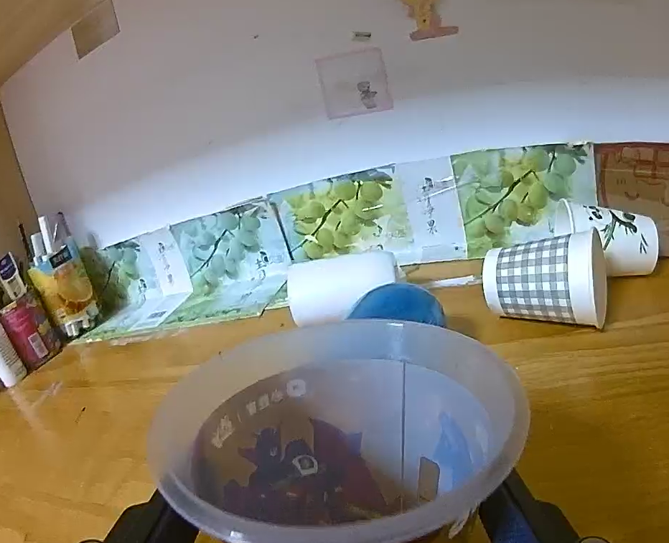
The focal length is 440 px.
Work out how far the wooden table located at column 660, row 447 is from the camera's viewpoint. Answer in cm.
17 centimeters
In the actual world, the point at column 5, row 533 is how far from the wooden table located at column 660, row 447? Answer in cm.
44 centimeters
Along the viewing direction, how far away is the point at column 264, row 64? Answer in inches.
18 inches
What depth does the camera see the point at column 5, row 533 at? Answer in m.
0.22 meters
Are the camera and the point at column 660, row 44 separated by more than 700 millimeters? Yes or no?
No
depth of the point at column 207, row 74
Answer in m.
0.47 meters
